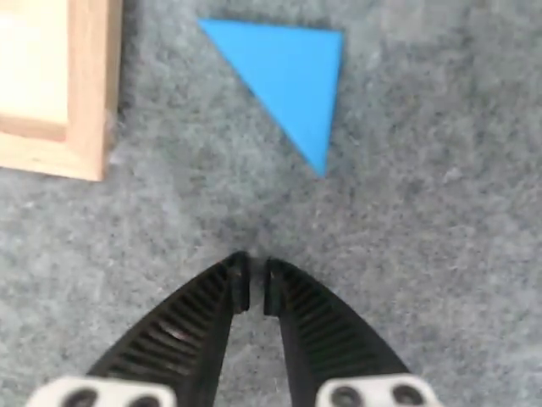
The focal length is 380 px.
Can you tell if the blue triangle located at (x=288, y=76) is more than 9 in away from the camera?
nope
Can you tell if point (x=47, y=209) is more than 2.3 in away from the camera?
yep
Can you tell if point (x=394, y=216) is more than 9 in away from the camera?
nope
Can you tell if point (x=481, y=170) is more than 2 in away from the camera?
yep
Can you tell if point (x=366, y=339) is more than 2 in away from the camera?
yep
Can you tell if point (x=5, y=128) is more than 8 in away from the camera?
nope
